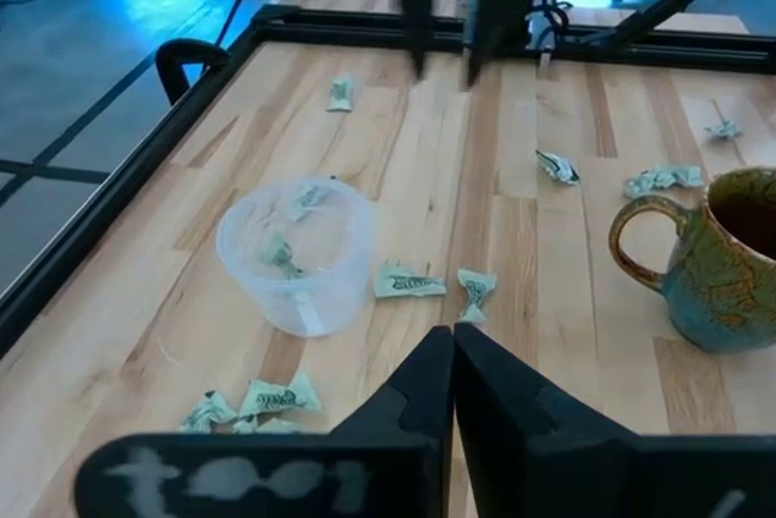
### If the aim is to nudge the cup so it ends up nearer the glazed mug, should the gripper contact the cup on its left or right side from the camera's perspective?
left

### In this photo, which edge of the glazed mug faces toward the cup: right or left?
left

